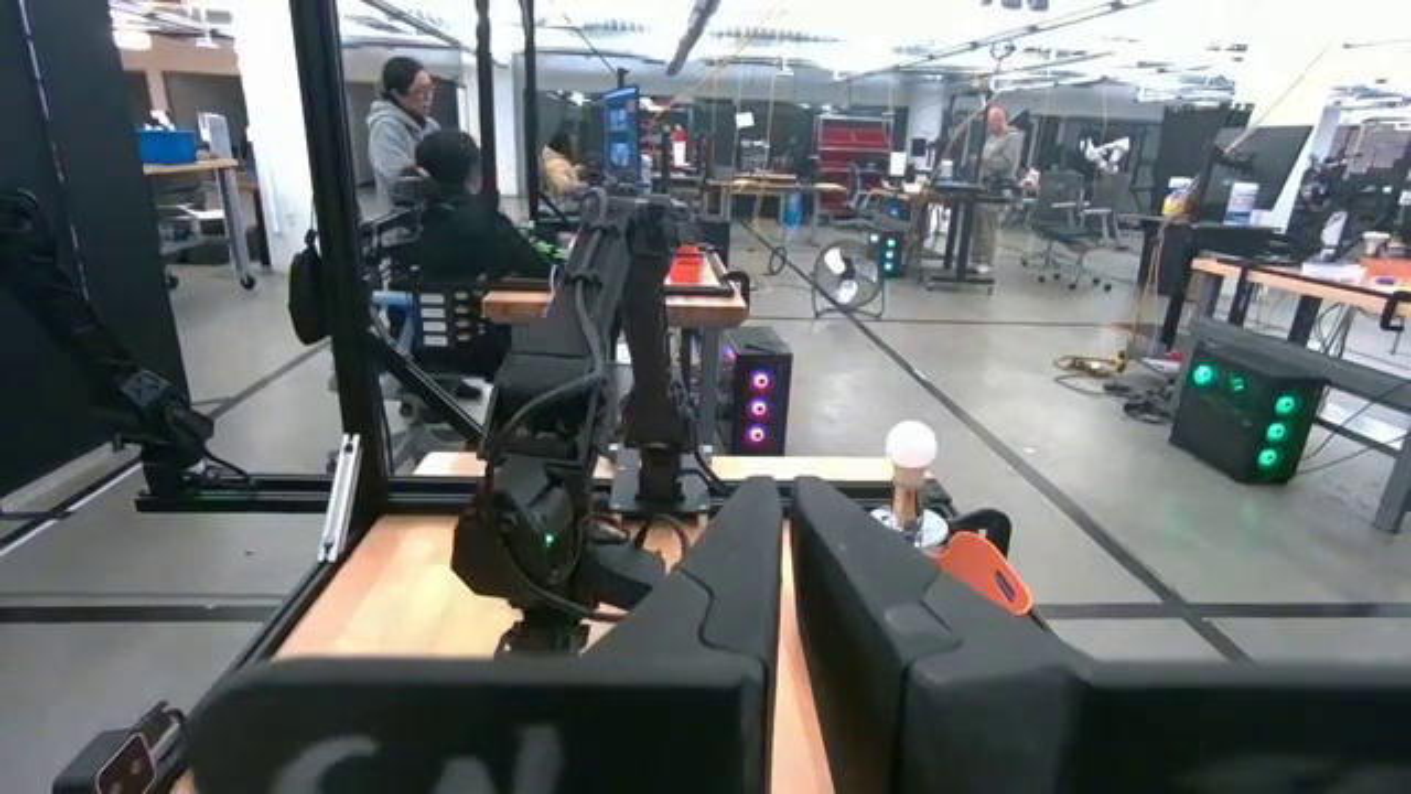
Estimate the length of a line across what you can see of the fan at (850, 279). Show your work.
True size ≈ 55.8 cm
Opposite edges: (812, 279), (880, 279)
Apparent size = 880 − 812 = 68 px
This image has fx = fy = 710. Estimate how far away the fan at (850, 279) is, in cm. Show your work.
Depth = focal length × true size / apparent size = 710 × 55.8 / 68 = 582.6 cm
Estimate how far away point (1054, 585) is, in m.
2.36
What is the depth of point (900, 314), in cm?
563.8
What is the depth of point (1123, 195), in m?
5.22
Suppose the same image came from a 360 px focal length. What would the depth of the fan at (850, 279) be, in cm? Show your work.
Depth = focal length × true size / apparent size = 360 × 55.8 / 68 = 295.4 cm
